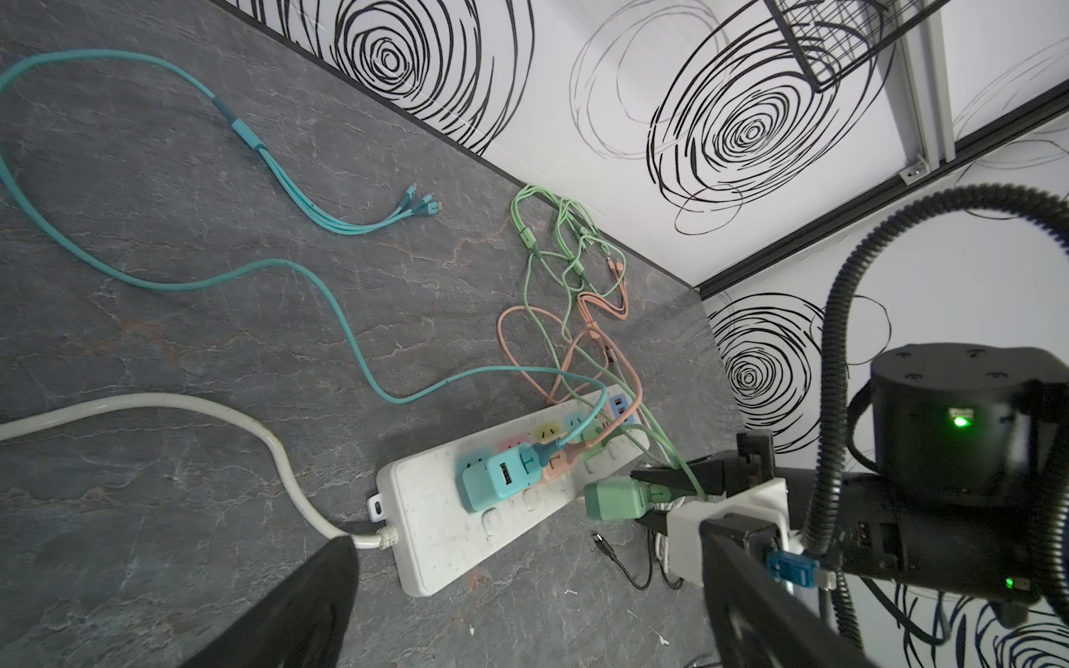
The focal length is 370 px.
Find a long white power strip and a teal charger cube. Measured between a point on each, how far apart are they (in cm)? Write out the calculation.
Long white power strip: pixel (447, 539), depth ≈ 24.3 cm
Teal charger cube: pixel (506, 471), depth ≈ 24.2 cm
Offset in the image plane ≈ 5.6 cm
Depth offset = 24.3 − 24.2 = 0.1 cm
Straight-line distance = √(offset in the image plane² + depth offset²) = √(5.6² + 0.1²) = 5.6 cm
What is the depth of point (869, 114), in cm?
55.5
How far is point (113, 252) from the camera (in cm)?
21.2
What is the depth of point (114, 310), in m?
0.203
